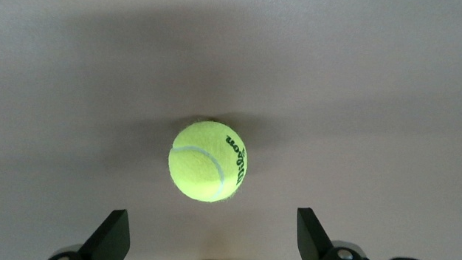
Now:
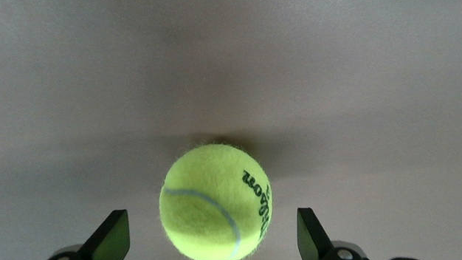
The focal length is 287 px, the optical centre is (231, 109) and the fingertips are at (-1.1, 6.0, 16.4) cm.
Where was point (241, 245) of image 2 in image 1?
[224, 184]
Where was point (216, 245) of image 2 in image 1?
[208, 182]
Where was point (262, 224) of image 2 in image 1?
[239, 172]
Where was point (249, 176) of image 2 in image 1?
[230, 139]
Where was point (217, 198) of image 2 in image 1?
[208, 150]
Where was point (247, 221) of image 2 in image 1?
[228, 167]
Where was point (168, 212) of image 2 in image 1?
[175, 162]
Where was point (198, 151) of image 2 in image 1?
[195, 124]
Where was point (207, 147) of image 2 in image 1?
[202, 122]
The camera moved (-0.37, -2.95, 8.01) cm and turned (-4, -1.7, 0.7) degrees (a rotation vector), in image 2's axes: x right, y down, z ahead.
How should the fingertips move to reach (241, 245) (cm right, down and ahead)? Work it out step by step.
In image 1: (224, 184)
Lens distortion: small
Without the rotation = (224, 184) rotated by (4, 1.7, -0.7) degrees = (233, 163)
Parallax in y = 163 - 245 = -82 px
Pixels from centre = 163 - 109 = 54 px
Depth = (focal length · move down - pixels from centre · move ahead) / parallax = (287 · (-2.95) - 54 · 8.01) / (-82) = (-846.65 - 432.54) / (-82) = -1279.19 / (-82) = 15.6 cm
Right of the camera = (x - centre x) · depth / focal length = (241 - 231) · 15.6 / 287 = 0.5 cm
Down from the camera = (y - centre y) · depth / focal length = (245 - 109) · 15.6 / 287 = 7.4 cm
From the fingertips = (right, down, depth) - fingertips = (0.5, 7.4, 15.6) - (-1.1, 6.0, 16.4) = (1.6, 1.4, -0.8) cm
Between the fingers? maybe
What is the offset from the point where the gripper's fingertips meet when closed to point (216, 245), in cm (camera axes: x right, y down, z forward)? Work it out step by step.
In image 1: (208, 182)
Lens distortion: small
Without the rotation = (208, 182) rotated by (4, 1.7, -0.7) degrees = (218, 161)
Parallax in y = 161 - 245 = -84 px
Pixels from centre = 161 - 109 = 52 px
Depth = (focal length · move down - pixels from centre · move ahead) / parallax = (287 · (-2.95) - 52 · 8.01) / (-84) = (-846.65 - 416.52) / (-84) = -1263.17 / (-84) = 15.0 cm
Right of the camera = (x - centre x) · depth / focal length = (216 - 231) · 15.0 / 287 = -0.8 cm
Down from the camera = (y - centre y) · depth / focal length = (245 - 109) · 15.0 / 287 = 7.1 cm
From the fingertips = (right, down, depth) - fingertips = (-0.8, 7.1, 15.0) - (-1.1, 6.0, 16.4) = (0.3, 1.1, -1.4) cm
Between the fingers? maybe
